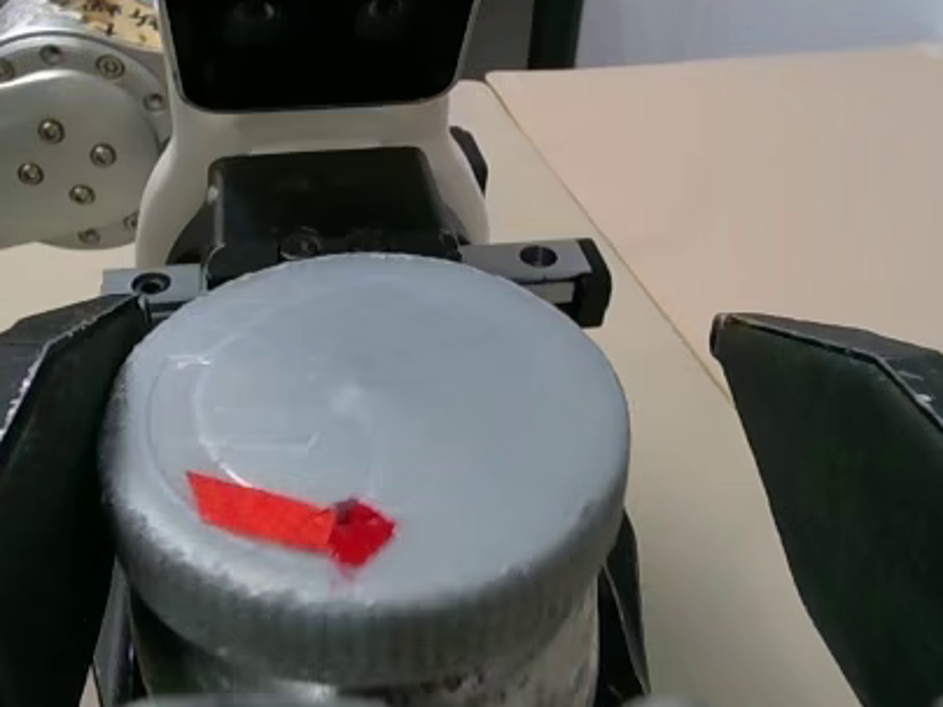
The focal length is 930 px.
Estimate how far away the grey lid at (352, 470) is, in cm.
7.3
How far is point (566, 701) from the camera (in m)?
0.076
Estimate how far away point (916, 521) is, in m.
0.070
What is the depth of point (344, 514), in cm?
6.9
